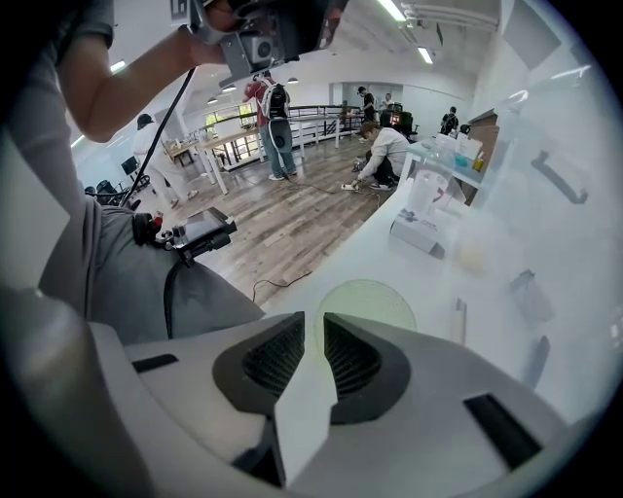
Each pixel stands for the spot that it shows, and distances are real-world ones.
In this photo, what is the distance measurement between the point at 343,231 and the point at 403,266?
3.779 feet

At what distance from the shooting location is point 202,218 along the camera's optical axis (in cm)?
22.2

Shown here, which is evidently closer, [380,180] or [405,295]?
[405,295]

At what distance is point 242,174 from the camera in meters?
2.375

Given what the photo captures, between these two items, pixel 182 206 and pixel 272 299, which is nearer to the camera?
pixel 272 299

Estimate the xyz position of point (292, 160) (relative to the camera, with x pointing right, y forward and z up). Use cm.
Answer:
(-32.9, 208.5, 133.0)

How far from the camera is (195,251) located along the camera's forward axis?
19.5 cm

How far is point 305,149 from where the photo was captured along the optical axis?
10.180 ft

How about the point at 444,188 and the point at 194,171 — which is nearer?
the point at 444,188

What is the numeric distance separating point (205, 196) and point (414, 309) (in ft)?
9.114

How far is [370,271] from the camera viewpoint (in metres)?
0.230

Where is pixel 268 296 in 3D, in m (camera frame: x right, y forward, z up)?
(-0.332, 1.015, -0.373)

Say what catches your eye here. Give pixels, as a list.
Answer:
- cup [375,303]

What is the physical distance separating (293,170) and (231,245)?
155.2 cm

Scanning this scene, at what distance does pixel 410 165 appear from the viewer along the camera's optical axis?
88.3cm

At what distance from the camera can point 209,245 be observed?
0.666 ft

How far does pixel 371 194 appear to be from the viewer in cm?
175.2

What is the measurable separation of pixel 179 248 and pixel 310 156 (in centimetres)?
317.8
